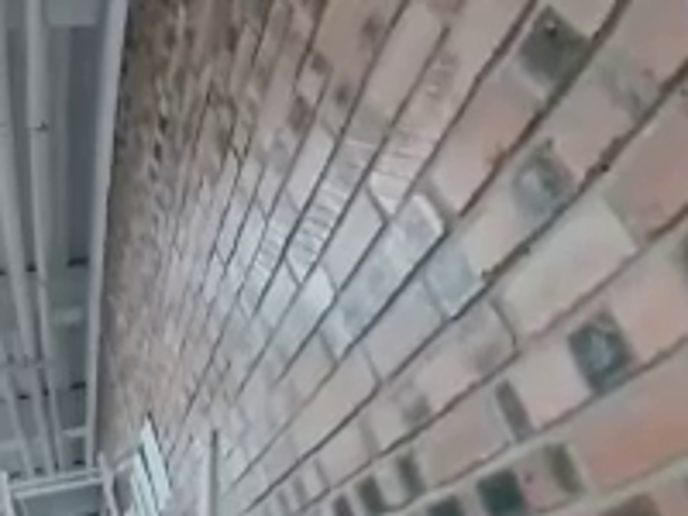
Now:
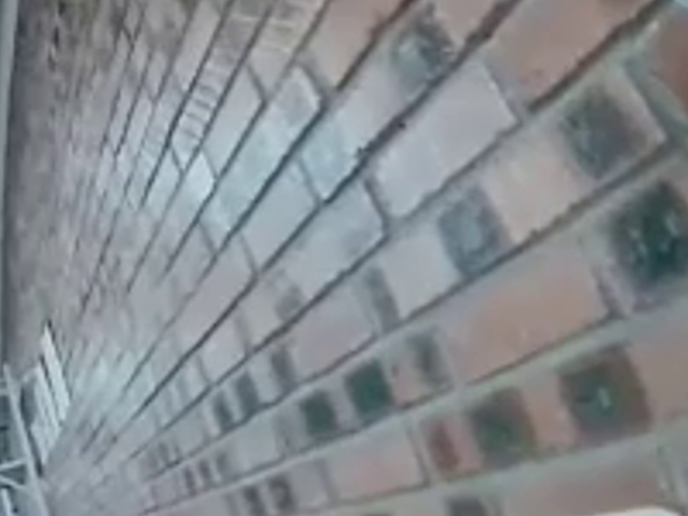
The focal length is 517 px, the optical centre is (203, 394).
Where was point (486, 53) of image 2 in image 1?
[605, 185]
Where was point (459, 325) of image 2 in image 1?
[591, 436]
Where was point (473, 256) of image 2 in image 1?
[603, 372]
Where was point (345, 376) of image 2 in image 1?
[476, 483]
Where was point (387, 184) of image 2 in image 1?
[514, 303]
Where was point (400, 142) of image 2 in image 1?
[526, 266]
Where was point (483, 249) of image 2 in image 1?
[613, 366]
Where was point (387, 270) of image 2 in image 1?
[517, 383]
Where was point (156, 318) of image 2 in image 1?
[271, 420]
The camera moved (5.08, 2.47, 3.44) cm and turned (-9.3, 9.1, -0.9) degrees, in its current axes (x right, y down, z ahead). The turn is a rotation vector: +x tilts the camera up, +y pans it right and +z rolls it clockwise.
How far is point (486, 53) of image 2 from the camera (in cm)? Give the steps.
Same point in image 1: (605, 185)
Lens distortion: too large to triangulate
Estimated depth ≈ 25.2 cm
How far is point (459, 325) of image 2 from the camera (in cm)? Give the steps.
Same point in image 1: (591, 436)
Lens distortion: too large to triangulate
Estimated depth ≈ 32.5 cm
